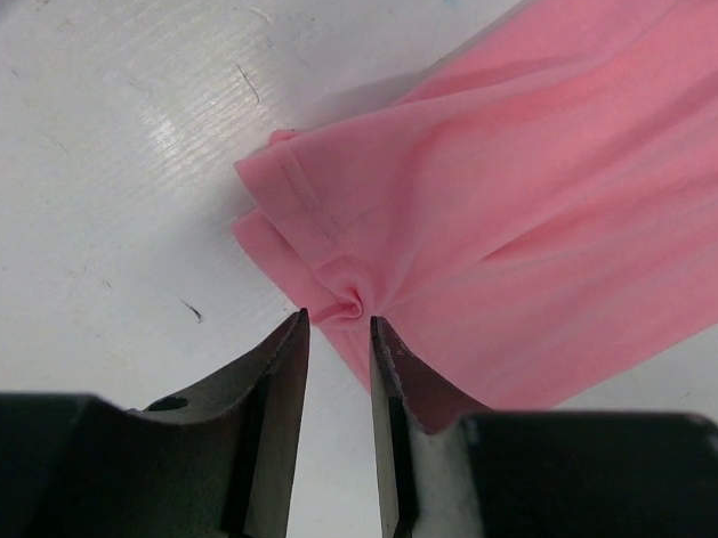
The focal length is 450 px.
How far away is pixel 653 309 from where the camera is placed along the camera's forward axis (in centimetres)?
24.5

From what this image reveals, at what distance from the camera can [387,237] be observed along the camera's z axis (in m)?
0.206

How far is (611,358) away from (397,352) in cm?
20.3

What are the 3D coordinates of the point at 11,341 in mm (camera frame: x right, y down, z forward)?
(-162, 34, 206)

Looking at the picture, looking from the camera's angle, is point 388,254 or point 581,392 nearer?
point 388,254

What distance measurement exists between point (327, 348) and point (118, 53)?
15.7 cm

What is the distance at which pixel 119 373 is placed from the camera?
0.717ft

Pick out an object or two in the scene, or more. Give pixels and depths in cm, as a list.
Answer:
- t-shirt [507,201]: 20.6 cm

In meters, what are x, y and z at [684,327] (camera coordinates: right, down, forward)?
(0.186, 0.034, 0.253)

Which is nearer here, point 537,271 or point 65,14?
point 65,14

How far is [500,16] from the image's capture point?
18.3 cm

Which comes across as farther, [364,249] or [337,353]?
[337,353]

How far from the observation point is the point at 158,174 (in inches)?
7.38

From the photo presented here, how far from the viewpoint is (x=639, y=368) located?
26.1 cm

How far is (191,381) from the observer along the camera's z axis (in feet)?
0.740

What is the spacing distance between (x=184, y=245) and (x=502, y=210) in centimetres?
14.6

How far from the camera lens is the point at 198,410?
69 mm

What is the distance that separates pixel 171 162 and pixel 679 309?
0.273 m
